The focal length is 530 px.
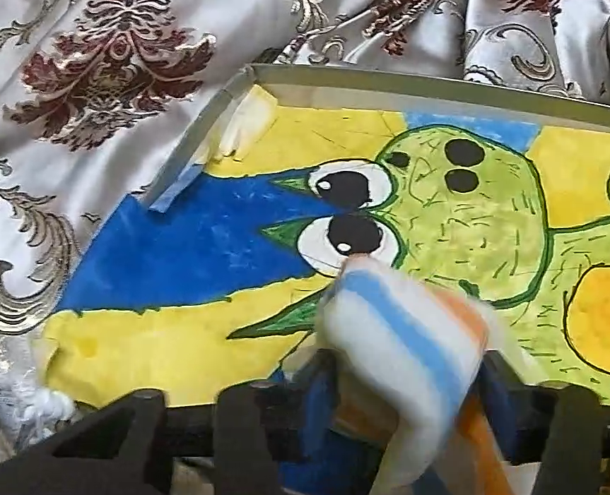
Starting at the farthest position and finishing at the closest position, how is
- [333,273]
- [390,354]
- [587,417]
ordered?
[333,273] > [390,354] > [587,417]

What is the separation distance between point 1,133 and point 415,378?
1.169ft

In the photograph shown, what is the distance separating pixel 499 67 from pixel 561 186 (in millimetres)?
131

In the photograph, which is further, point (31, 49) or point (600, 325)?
point (31, 49)

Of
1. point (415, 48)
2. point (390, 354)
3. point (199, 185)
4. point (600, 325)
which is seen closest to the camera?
point (390, 354)

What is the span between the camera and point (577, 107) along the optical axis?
0.943 feet

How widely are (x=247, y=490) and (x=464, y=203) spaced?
250 millimetres

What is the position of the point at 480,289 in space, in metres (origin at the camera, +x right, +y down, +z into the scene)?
(0.087, 0.022, 0.254)

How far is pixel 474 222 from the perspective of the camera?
0.281m

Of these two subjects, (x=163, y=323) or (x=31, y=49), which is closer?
(x=163, y=323)

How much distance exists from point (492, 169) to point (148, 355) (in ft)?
0.719

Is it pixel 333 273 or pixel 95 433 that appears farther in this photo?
pixel 333 273

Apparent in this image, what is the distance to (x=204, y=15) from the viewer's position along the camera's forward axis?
1.308ft

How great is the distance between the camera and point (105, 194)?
1.072 feet

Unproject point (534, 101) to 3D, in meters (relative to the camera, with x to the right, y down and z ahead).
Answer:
(0.140, -0.092, 0.298)

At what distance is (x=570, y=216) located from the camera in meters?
0.271

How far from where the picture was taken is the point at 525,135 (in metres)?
0.306

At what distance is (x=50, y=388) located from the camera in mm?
186

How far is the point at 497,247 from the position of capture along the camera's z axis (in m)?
0.268

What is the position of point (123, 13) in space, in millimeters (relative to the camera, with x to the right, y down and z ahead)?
(-152, -181, 375)

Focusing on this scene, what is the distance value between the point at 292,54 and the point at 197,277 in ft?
0.707

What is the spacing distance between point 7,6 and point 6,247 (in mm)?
244

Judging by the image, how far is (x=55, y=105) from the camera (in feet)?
1.174
